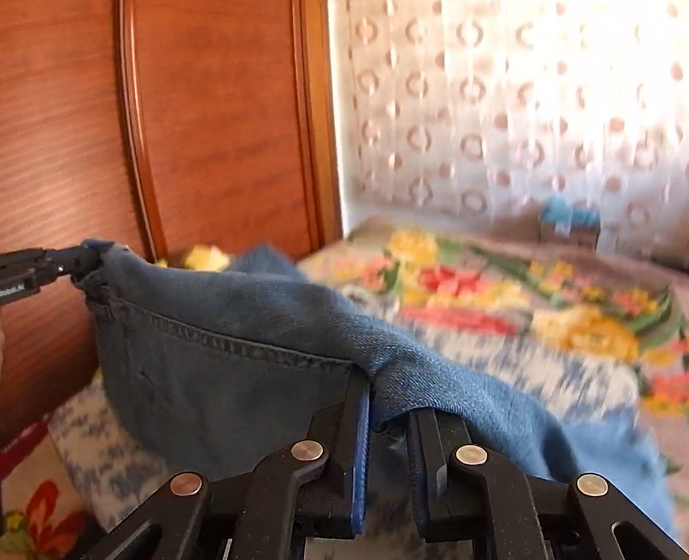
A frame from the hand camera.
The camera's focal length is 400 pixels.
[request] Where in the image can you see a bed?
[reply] column 575, row 360
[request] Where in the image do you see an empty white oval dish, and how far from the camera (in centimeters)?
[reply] no empty white oval dish in this image
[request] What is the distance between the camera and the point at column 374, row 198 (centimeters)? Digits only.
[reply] 248.0
